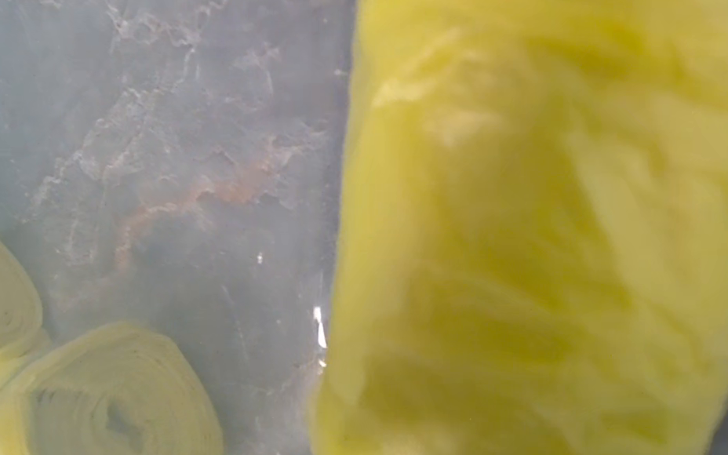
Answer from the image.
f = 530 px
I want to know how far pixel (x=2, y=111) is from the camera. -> I'd say 20.2 centimeters.
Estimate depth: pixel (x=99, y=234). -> Somewhere near 18.5 centimeters.
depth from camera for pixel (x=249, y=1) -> It's roughly 12.4 centimeters from the lens.
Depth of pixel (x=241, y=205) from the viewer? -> Approximately 14.3 centimeters.
